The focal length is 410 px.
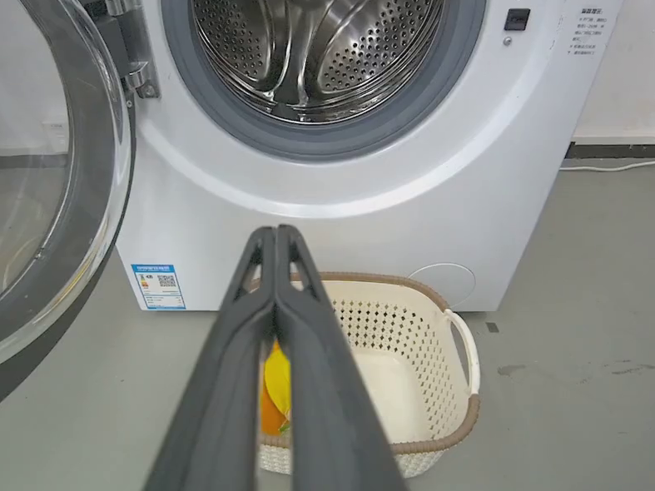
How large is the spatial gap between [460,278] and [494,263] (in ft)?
0.178

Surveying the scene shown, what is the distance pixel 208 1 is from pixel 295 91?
0.146 meters

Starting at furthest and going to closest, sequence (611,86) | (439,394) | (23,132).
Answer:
(611,86) → (439,394) → (23,132)

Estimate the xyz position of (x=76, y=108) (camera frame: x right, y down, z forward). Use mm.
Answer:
(-214, -116, 315)

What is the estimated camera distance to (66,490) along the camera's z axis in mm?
511

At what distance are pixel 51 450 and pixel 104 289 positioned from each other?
30.7 cm

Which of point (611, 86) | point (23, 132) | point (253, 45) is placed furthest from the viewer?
point (611, 86)

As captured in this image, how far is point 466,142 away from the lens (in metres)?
0.516

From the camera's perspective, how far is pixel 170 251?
0.598m

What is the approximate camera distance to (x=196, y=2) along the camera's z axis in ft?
1.394

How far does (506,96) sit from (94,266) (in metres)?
0.471

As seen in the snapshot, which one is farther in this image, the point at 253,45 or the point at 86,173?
the point at 253,45

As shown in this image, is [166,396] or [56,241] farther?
[166,396]

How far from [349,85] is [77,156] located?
1.032 ft

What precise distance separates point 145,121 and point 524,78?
0.449m

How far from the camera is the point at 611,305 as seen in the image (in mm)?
780

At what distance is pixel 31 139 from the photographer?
320 millimetres

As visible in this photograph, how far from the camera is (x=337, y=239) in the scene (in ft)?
1.937

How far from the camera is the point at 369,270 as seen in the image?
2.088 ft

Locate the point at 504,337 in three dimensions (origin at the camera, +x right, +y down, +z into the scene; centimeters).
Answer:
(29.5, 15.4, 72.4)

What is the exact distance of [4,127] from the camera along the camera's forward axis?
0.301 meters

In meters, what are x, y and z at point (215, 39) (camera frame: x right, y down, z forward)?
(-0.134, -0.248, 0.459)

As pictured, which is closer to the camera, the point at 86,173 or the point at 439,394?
the point at 86,173
